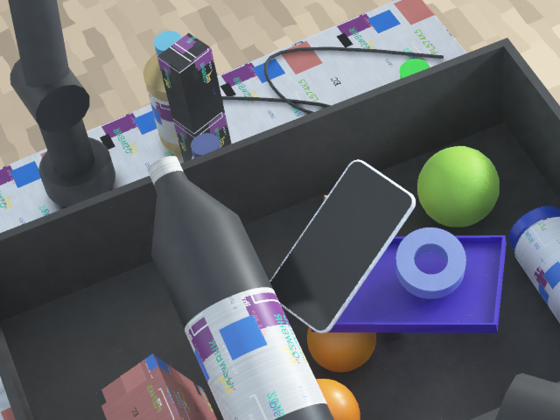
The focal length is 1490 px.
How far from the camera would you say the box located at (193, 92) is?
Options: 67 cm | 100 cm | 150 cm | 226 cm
150 cm
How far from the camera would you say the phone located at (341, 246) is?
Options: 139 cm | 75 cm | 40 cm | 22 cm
139 cm
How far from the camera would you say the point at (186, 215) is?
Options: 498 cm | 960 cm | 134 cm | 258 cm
134 cm
